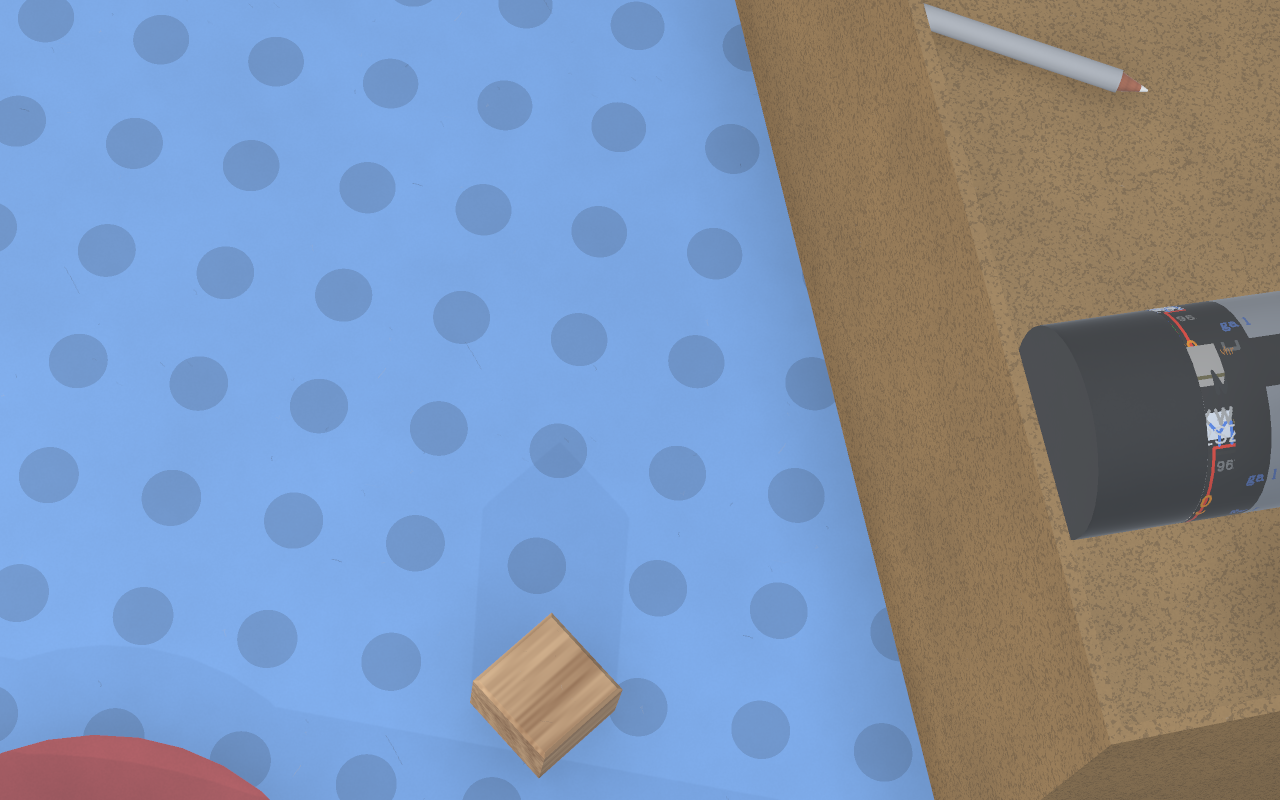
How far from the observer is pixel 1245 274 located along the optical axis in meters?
1.029

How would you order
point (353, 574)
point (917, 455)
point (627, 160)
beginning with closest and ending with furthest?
point (917, 455) < point (353, 574) < point (627, 160)

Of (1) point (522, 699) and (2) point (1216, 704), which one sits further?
(2) point (1216, 704)

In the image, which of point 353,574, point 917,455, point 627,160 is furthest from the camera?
point 627,160

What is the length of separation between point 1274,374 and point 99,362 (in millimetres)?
430

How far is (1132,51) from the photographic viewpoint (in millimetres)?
1058

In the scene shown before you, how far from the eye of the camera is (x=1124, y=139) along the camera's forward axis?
1044mm

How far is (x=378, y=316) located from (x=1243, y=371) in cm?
32.6

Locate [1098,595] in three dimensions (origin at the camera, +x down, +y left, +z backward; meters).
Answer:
(0.074, -0.173, -0.979)

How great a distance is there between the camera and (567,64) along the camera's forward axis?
40.77 inches

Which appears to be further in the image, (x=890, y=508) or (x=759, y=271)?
(x=759, y=271)

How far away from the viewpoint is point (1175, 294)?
3.358ft

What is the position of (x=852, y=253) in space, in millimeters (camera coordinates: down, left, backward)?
(-53, -76, -932)

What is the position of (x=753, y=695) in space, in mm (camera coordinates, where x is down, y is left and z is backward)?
(109, -42, -957)

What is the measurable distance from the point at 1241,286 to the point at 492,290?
297 mm

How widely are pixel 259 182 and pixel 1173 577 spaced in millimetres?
382

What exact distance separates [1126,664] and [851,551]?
0.111 m

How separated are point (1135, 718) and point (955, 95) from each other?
0.260 m

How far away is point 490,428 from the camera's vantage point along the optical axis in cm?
98.2

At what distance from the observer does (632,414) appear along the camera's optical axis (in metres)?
0.989

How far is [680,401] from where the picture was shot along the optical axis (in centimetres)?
99.2

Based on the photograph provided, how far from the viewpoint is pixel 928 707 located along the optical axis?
0.935 m
